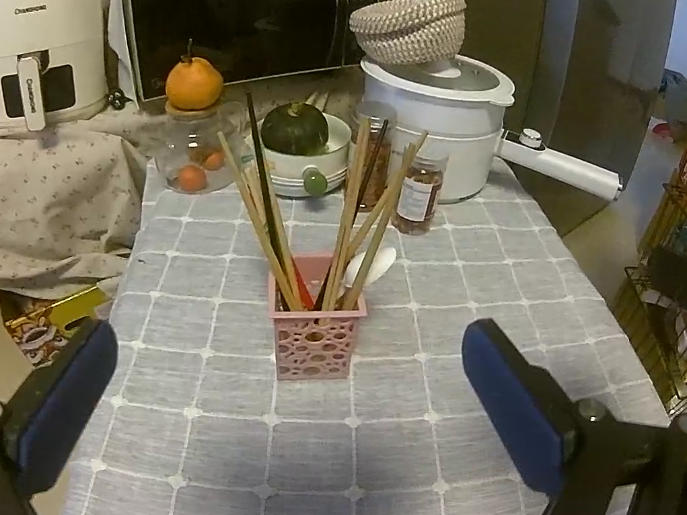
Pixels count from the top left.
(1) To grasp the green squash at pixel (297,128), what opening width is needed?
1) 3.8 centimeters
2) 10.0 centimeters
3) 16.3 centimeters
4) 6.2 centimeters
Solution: 2
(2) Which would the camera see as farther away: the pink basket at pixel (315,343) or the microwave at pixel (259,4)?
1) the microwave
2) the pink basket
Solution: 1
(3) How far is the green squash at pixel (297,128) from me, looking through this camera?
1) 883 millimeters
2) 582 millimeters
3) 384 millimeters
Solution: 2
